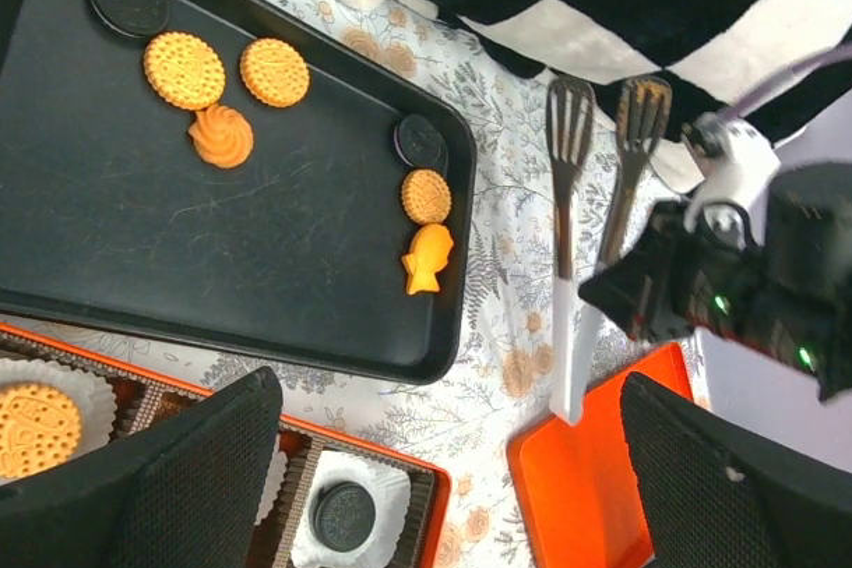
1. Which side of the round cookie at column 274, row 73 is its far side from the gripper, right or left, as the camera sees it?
left
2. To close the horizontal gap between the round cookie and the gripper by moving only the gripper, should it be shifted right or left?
left
